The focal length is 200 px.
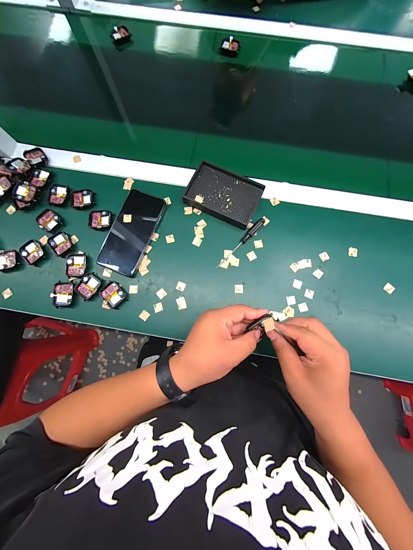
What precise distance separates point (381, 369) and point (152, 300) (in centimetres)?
42.3

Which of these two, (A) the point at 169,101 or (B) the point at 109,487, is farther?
(A) the point at 169,101

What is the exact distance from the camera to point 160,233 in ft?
1.301

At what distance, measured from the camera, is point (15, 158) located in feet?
1.371

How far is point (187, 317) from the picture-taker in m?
0.367

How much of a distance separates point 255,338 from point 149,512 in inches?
7.51

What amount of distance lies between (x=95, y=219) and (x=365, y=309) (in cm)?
53.3

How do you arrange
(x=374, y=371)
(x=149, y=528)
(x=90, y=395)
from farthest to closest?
(x=374, y=371), (x=90, y=395), (x=149, y=528)

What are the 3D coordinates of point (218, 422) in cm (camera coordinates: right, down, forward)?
(1.6, 18.6, 25.4)

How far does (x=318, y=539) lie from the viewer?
0.162 m

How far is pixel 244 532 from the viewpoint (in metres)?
0.154

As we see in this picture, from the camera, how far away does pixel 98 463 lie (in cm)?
19.2

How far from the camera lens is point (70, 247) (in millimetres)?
384

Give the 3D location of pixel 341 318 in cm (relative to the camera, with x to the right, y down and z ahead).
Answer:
(24.4, 7.9, 36.4)

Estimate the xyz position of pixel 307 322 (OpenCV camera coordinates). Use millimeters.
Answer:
(134, 63, 266)

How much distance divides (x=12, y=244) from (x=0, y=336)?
28.2 centimetres

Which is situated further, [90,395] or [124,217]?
[124,217]

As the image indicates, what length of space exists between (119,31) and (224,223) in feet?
1.833

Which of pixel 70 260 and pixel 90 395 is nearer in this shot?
pixel 90 395

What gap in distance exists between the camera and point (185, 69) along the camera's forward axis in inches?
29.22

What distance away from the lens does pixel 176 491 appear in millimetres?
169

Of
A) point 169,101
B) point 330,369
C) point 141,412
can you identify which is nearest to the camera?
point 330,369

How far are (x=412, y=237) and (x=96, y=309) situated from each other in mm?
612
